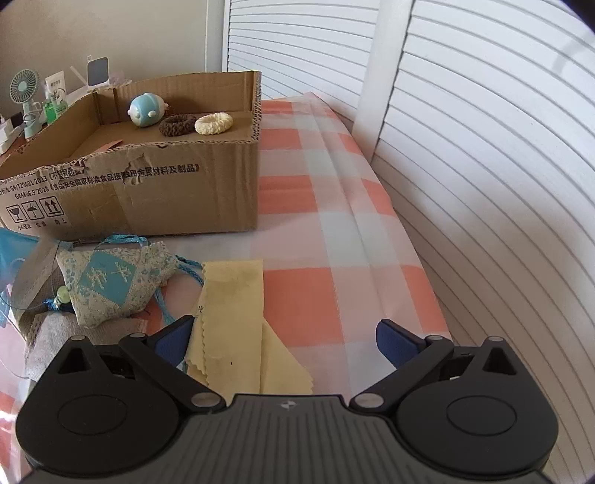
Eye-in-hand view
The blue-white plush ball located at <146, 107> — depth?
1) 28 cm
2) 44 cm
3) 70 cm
1
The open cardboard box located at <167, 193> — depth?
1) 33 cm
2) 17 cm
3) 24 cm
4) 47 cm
2
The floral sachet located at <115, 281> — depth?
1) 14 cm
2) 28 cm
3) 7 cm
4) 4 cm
1
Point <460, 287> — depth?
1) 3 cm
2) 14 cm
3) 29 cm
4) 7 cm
3
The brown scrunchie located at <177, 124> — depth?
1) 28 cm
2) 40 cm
1
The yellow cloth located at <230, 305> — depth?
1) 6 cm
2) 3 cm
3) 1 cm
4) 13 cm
4
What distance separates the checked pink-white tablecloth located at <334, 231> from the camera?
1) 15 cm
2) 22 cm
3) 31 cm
2
